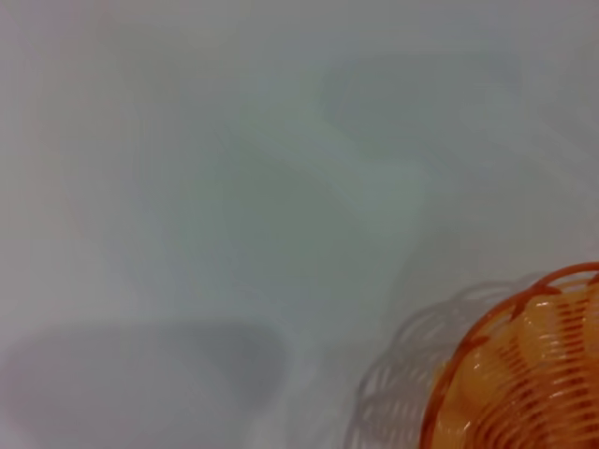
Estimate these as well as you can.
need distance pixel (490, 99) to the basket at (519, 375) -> 144 mm
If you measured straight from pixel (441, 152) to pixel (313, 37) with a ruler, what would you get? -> 90 mm
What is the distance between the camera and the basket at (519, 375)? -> 224 mm
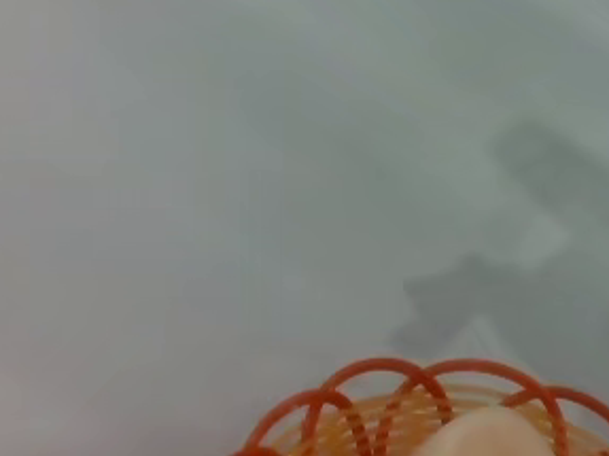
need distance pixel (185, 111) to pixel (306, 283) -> 96 mm
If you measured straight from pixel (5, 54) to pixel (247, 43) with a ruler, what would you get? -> 106 mm
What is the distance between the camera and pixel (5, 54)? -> 500 mm
